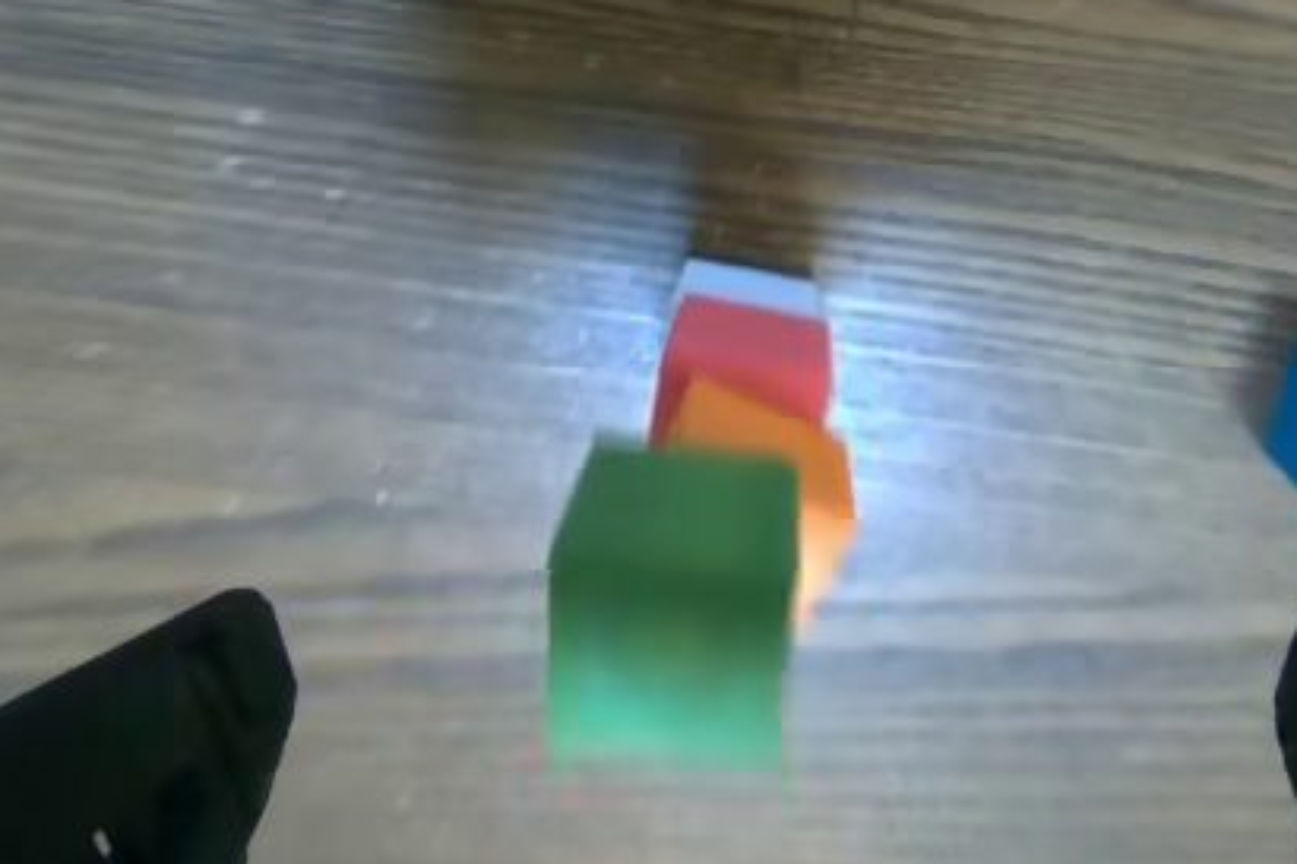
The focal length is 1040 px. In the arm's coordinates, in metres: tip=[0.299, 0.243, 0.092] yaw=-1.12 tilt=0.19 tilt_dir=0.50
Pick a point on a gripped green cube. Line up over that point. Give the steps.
Gripped green cube: pixel (672, 555)
Spot straight below the gripper: (780, 636)
Error right in the picture ≈ -0.011 m
Error up in the picture ≈ 0.005 m
Picture right, in the arm's axes = (cos(yaw), sin(yaw)) = (cos(-1.12), sin(-1.12)) = (0.436, -0.900)
Picture up, in the arm's axes = (-sin(yaw), cos(yaw)) = (0.900, 0.436)
Move = error right × picture right + error up × picture up = -0.011 × (0.436, -0.900) + 0.005 × (0.900, 0.436) = (0.000, 0.012) m
Target = tip + move = (0.299, 0.243) + (0.000, 0.012) = (0.299, 0.255) m
Distance to move = √(0.000² + 0.012²) = 0.012 m
Lined up to begin with (within 0.02 m)? 0.012 < 0.02, so yes
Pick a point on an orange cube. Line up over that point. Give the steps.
Orange cube: pixel (722, 422)
Spot straight below the gripper: (780, 636)
Error right in the picture ≈ -0.008 m
Error up in the picture ≈ 0.006 m
Picture right, in the arm's axes = (cos(yaw), sin(yaw)) = (cos(-1.12), sin(-1.12)) = (0.436, -0.900)
Picture up, in the arm's axes = (-sin(yaw), cos(yaw)) = (0.900, 0.436)
Move = error right × picture right + error up × picture up = -0.008 × (0.436, -0.900) + 0.006 × (0.900, 0.436) = (0.002, 0.010) m
Target = tip + move = (0.299, 0.243) + (0.002, 0.010) = (0.301, 0.253) m
Distance to move = √(0.002² + 0.010²) = 0.010 m
Lined up to begin with (within 0.02 m)? 0.010 < 0.02, so yes
